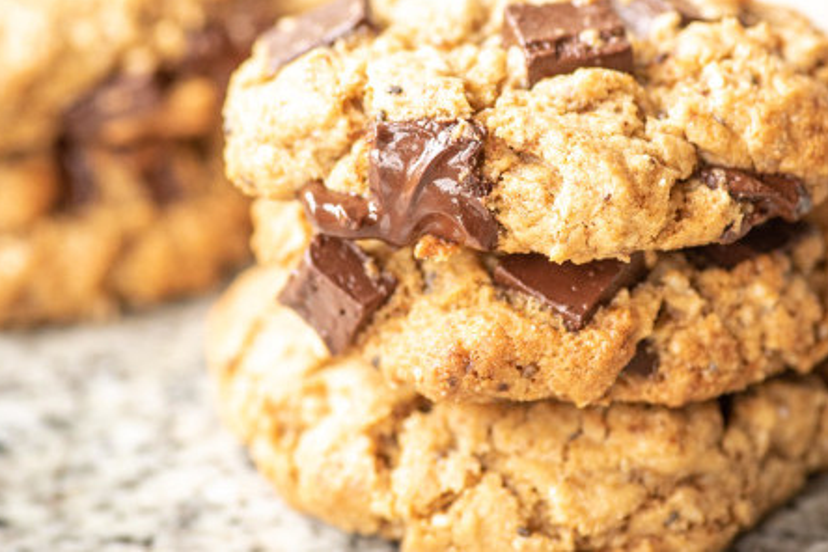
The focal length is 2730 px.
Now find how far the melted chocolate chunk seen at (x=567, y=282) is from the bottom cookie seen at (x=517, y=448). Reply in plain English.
About 2.3 cm.
